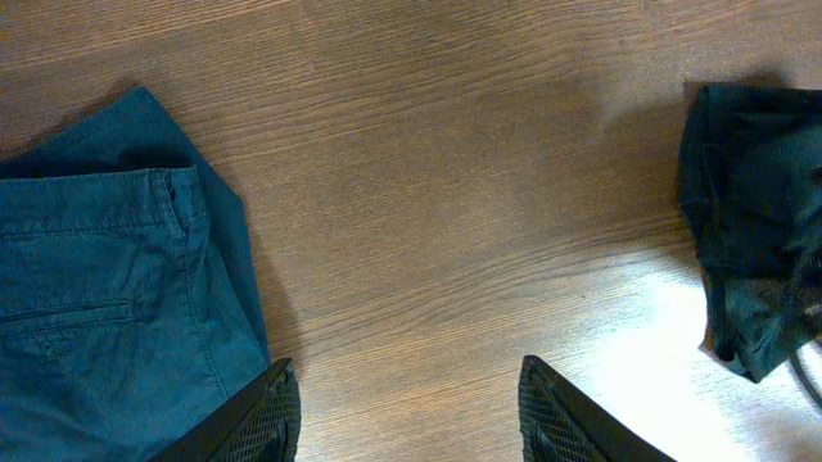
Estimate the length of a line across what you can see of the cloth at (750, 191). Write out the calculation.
Real span: about 24.9 cm
Endpoints: (750, 87), (750, 379)
Span in the image = 379 - 87 = 292 px
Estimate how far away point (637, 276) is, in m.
0.356
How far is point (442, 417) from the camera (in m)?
0.367
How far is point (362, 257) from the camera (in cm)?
34.1
